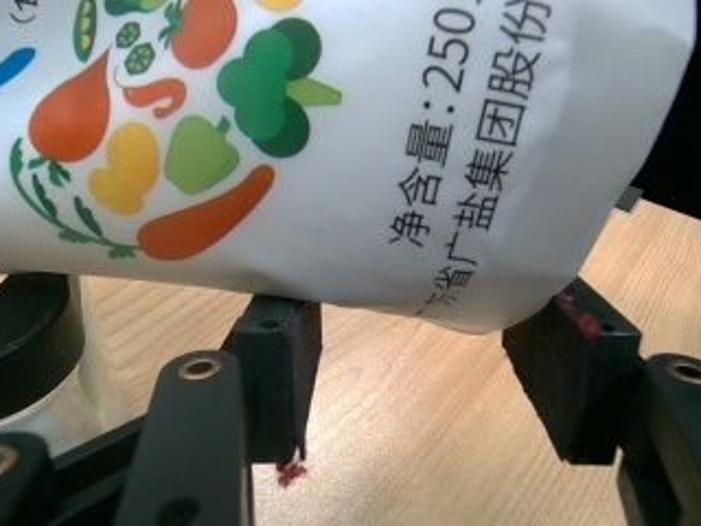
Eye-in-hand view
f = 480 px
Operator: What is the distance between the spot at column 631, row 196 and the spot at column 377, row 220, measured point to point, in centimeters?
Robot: around 35.9cm
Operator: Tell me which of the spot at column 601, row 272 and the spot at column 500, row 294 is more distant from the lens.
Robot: the spot at column 601, row 272
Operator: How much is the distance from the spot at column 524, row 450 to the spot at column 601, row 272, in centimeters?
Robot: around 14.1cm
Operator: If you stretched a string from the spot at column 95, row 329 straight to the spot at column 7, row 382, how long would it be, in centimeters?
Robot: around 12.1cm
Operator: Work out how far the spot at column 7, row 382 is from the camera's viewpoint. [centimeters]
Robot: around 8.7cm
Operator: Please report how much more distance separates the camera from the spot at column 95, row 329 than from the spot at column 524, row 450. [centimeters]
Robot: around 3.1cm
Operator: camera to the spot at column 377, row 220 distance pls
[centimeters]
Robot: around 6.0cm
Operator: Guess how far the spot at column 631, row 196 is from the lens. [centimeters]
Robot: around 34.9cm
